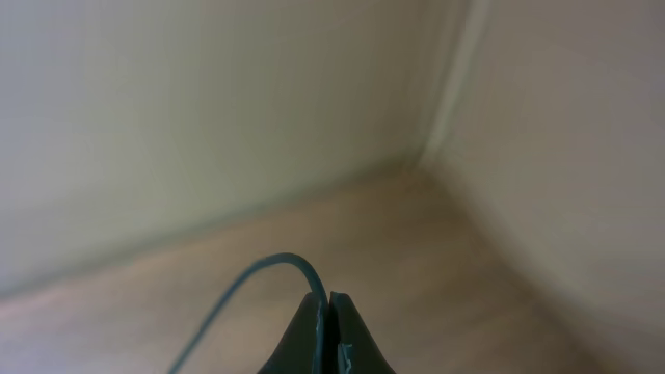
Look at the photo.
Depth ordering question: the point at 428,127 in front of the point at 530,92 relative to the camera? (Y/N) N.
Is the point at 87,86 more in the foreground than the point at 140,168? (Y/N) Y.
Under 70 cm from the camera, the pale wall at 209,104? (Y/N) Y.
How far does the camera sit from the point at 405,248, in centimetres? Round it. 44 cm.
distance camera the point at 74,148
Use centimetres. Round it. 33 cm.
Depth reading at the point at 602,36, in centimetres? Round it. 29 cm.
